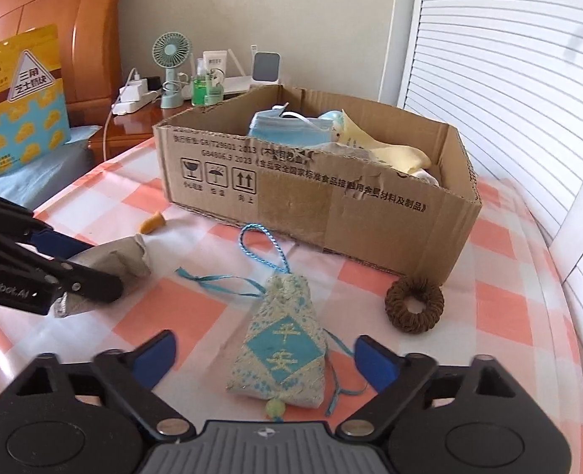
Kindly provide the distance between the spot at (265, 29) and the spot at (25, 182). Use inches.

29.8in

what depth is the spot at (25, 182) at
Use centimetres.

45.8cm

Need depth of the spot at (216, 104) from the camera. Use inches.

11.7in

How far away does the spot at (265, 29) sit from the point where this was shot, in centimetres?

78.5cm

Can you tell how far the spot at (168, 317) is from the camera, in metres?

0.177m

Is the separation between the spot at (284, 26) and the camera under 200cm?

Yes

